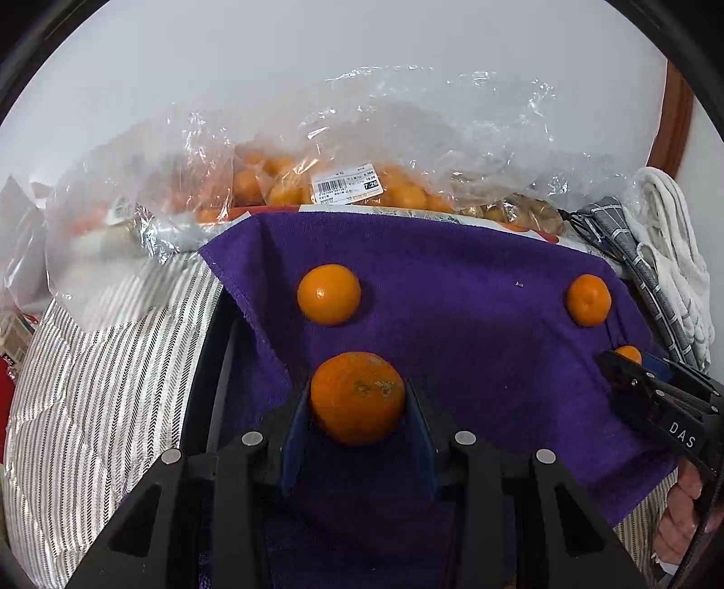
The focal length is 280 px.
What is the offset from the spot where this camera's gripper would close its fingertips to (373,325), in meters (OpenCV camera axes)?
(0.010, -0.028, 0.029)

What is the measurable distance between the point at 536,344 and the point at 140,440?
9.88 inches

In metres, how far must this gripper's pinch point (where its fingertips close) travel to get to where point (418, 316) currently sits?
0.06

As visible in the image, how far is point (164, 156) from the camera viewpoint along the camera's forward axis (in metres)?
0.17

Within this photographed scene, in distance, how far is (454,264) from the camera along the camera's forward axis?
0.627ft

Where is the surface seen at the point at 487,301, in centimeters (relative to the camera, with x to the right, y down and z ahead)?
(9.2, -0.9, 18.2)

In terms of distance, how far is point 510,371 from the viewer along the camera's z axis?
0.15m

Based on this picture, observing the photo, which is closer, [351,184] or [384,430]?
[384,430]

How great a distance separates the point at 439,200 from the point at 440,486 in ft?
0.74

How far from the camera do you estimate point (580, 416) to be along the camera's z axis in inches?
5.04

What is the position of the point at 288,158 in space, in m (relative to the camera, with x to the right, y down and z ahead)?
(-0.062, -0.138, 0.214)

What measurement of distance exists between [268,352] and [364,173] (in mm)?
181

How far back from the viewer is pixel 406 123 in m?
0.22

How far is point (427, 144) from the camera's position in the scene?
0.744 ft

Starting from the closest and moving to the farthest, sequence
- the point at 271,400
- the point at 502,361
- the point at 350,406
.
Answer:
the point at 350,406 < the point at 271,400 < the point at 502,361

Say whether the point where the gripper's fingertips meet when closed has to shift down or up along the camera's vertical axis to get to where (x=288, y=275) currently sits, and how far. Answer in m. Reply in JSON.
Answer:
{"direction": "up", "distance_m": 0.058}

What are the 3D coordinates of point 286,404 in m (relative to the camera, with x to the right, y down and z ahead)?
(-0.026, 0.032, 0.095)

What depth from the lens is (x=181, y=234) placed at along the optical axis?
0.17 metres

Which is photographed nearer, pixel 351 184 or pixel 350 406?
pixel 350 406

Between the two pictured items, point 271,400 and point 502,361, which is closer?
point 271,400

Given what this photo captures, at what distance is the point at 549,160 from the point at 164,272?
375mm

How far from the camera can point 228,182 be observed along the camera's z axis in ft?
0.58

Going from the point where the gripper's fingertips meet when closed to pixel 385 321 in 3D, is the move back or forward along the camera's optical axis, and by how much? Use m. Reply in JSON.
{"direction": "forward", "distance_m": 0.032}

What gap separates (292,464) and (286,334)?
0.261ft

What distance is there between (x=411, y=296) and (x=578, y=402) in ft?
0.45

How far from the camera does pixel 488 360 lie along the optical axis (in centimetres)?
15.1

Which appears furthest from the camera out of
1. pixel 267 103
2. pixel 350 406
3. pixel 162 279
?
pixel 267 103
